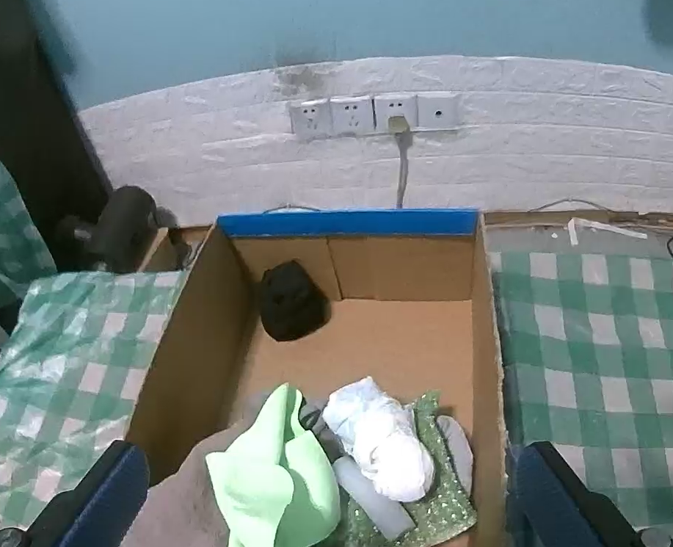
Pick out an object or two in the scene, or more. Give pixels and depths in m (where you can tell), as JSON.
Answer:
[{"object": "cardboard box", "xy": [487, 376]}, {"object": "green sequined fabric", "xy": [443, 509], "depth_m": 0.243}, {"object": "light green cloth", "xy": [274, 493], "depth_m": 0.222}]

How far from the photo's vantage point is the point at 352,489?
0.858ft

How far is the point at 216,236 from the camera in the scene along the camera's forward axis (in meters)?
0.378

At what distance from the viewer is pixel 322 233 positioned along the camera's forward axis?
374 millimetres

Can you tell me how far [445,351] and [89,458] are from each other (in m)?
0.352

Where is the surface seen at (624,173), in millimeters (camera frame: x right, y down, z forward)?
(665, -245, 873)

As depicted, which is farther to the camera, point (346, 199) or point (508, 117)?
point (346, 199)

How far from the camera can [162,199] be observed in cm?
105.8

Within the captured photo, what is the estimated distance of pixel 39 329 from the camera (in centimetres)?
45.4

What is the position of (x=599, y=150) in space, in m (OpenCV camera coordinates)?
(0.577, -0.282, 0.848)

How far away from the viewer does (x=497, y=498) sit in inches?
7.92

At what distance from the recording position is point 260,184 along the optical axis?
1.013 meters

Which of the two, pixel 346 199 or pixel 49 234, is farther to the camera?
pixel 346 199

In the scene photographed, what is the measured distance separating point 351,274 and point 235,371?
0.454ft

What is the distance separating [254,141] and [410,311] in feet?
2.144

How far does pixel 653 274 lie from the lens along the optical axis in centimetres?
39.5

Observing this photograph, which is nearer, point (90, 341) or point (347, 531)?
point (347, 531)

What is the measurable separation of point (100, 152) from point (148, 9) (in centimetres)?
38.9
